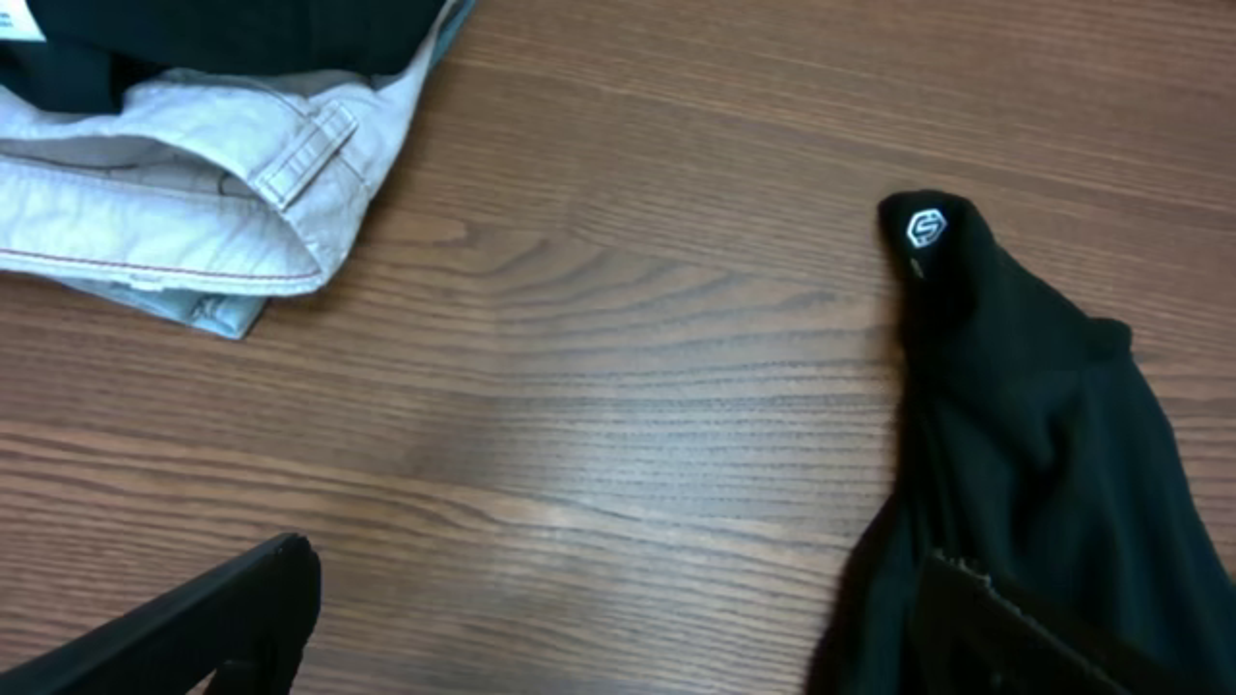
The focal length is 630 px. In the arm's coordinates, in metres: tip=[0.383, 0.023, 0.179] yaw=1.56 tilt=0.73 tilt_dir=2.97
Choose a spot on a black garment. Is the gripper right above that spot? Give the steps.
Black garment: at (1039, 493)
Going straight down, the gripper lands at: (556, 537)
Gap right in the image ~ 0.196 m
Gap up in the image ~ 0.018 m
Image right, in the arm's axes = (cos(yaw), sin(yaw)) = (cos(1.56), sin(1.56)) = (0.011, 1.000)
Image up, in the arm's axes = (-sin(yaw), cos(yaw)) = (-1.000, 0.011)
Move = gap right * image right + gap up * image up = 0.196 * (0.011, 1.000) + 0.018 * (-1.000, 0.011) = (-0.016, 0.196) m
Goal = tip + move = (0.383, 0.023) + (-0.016, 0.196) = (0.367, 0.219) m
Length of the move = sqrt((-0.016)**2 + 0.196**2) = 0.197 m
Lined up (within 0.02 m)? 0.197 >= 0.02, so no
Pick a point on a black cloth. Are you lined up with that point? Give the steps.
Black cloth: at (118, 39)
Going straight down, the gripper lands at: (556, 537)
Gap right in the image ~ -0.146 m
Gap up in the image ~ 0.149 m
Image right, in the arm's axes = (cos(yaw), sin(yaw)) = (cos(1.56), sin(1.56)) = (0.011, 1.000)
Image up, in the arm's axes = (-sin(yaw), cos(yaw)) = (-1.000, 0.011)
Move = gap right * image right + gap up * image up = -0.146 * (0.011, 1.000) + 0.149 * (-1.000, 0.011) = (-0.151, -0.144) m
Goal = tip + move = (0.383, 0.023) + (-0.151, -0.144) = (0.232, -0.121) m
Length of the move = sqrt((-0.151)**2 + (-0.144)**2) = 0.209 m
Lined up (within 0.02 m)? 0.209 >= 0.02, so no
